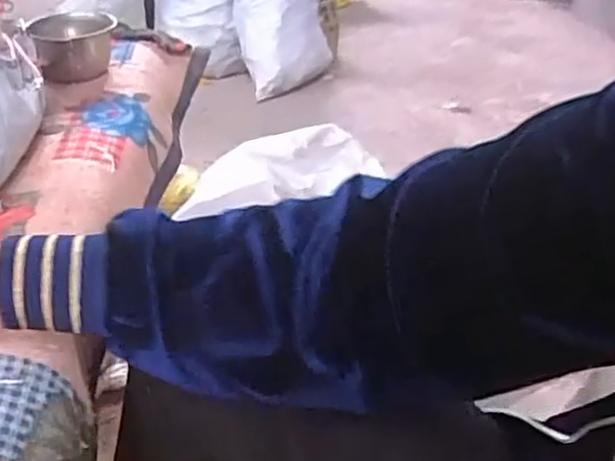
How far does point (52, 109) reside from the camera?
0.79 metres

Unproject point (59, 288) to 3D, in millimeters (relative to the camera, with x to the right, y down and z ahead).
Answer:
(-148, 34, 376)

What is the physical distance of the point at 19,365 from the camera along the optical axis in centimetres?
39.8

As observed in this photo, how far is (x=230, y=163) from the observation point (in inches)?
27.71

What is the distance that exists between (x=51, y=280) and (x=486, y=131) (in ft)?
7.14

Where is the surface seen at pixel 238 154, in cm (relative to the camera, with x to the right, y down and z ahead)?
(-7.8, -8.0, 71.7)

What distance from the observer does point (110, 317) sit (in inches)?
13.74

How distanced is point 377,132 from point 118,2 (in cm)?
98.9

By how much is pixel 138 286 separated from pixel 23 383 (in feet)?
0.38

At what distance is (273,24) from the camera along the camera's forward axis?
7.612 feet

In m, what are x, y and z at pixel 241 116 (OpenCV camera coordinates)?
(-0.230, -0.367, 2.221)

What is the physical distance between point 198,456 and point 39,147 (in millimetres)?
363

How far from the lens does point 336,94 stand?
2.44 meters

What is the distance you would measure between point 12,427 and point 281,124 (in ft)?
6.62

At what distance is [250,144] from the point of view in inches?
28.85

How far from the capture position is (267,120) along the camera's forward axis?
2.30 meters

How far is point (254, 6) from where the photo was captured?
2301 mm
